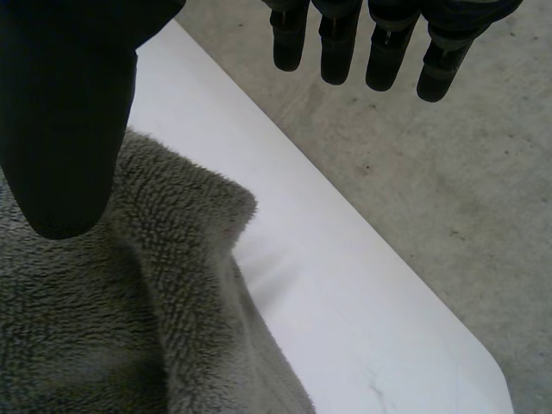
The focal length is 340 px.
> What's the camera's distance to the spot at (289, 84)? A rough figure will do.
72 cm.
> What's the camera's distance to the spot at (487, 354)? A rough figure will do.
62 cm.
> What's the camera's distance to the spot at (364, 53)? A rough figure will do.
64 cm.
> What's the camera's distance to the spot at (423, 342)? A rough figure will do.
47 cm.
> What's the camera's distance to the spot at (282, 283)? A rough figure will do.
37 cm.
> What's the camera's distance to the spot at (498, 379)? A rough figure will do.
56 cm.
